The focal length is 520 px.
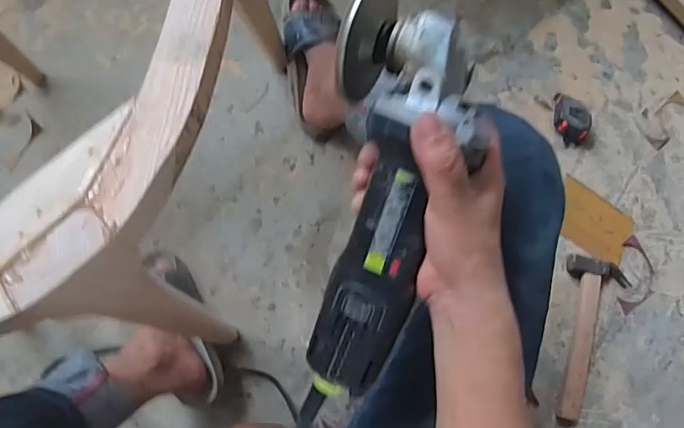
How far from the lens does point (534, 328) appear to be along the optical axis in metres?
0.41

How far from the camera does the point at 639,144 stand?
2.804 feet

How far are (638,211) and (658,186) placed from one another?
0.237 ft

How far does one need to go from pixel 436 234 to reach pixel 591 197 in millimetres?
651

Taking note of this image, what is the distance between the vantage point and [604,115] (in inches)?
34.07

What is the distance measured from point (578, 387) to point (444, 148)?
623 millimetres

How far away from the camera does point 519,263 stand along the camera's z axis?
393mm

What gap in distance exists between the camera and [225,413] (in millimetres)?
725

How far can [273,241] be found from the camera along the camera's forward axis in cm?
79.9

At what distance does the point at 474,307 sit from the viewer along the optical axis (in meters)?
0.32

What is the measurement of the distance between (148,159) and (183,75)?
68 mm

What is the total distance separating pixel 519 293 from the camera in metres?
0.39

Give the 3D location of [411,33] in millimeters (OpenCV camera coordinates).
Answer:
(44, -109, 298)

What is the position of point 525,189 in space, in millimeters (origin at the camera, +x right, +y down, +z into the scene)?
(147, -22, 398)

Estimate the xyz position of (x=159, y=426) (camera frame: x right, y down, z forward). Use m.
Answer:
(-0.282, 0.332, 0.725)

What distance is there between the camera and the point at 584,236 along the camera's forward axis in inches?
32.07
